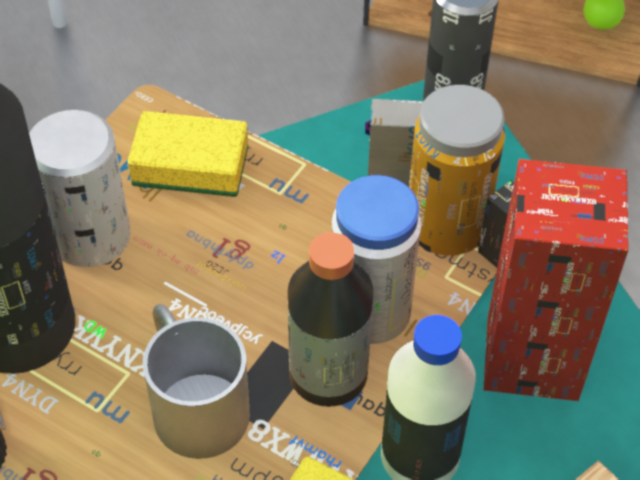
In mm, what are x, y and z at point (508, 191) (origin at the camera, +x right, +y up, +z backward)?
(146, 38, -1020)

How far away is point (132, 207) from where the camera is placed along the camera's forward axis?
1.099 m

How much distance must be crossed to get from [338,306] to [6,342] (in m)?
0.255

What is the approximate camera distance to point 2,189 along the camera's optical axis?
33.17 inches

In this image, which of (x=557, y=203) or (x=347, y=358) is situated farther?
(x=347, y=358)

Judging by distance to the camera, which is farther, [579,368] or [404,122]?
[404,122]

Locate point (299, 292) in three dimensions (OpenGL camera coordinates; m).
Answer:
(-0.014, -0.036, -0.902)

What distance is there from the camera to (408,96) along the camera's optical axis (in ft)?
3.869

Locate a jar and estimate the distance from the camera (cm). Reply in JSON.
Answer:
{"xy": [383, 246], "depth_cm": 91.7}

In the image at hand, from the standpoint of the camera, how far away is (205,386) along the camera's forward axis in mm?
992

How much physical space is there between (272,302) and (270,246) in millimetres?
55

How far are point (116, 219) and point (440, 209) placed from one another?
0.830ft

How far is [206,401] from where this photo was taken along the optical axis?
899 millimetres

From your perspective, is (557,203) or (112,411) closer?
(557,203)

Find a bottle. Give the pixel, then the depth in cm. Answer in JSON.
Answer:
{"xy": [427, 403], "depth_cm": 85.5}

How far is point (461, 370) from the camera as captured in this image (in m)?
0.855

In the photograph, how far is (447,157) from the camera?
97.5 cm

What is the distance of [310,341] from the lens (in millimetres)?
920

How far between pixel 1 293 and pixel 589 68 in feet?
5.596
